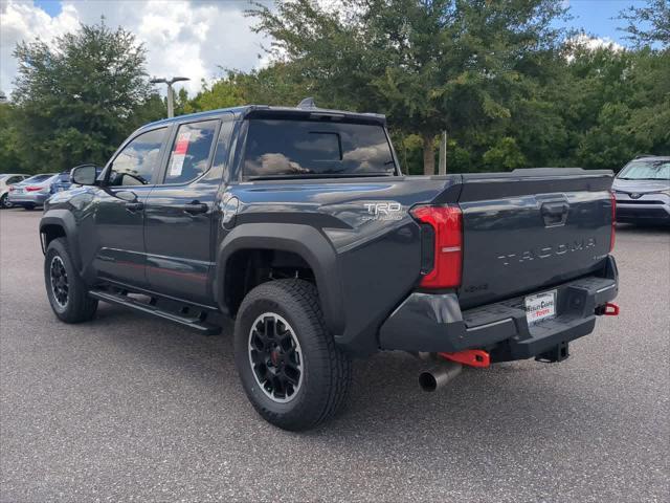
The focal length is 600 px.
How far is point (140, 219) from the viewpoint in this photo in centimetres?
464

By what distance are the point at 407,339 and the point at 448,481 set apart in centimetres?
73

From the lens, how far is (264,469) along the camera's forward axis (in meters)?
3.06

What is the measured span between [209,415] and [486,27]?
1301 centimetres

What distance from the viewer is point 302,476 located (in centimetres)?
300

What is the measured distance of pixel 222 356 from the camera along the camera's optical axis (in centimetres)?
487

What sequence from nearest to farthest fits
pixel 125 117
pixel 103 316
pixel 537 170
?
pixel 537 170 < pixel 103 316 < pixel 125 117

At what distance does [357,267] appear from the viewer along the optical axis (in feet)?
9.91

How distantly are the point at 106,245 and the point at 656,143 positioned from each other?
74.4 ft

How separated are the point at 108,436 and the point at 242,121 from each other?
2121 millimetres

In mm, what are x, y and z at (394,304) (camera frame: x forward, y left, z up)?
(2961, -292, -261)

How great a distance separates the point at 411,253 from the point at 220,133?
1913mm

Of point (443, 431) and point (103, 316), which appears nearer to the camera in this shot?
point (443, 431)

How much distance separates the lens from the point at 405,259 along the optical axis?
2.88m

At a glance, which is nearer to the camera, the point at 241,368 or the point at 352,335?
the point at 352,335

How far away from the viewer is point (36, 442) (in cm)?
337

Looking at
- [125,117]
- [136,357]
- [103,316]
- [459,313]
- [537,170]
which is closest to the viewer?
[459,313]

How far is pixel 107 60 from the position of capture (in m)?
29.0

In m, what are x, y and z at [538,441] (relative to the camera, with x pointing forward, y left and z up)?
(3.34, -1.13, -1.06)

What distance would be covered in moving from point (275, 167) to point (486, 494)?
241 centimetres

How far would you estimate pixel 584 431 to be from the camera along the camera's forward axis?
136 inches

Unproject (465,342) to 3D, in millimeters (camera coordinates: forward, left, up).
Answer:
(2861, -621, -432)

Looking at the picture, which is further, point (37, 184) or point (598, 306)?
point (37, 184)
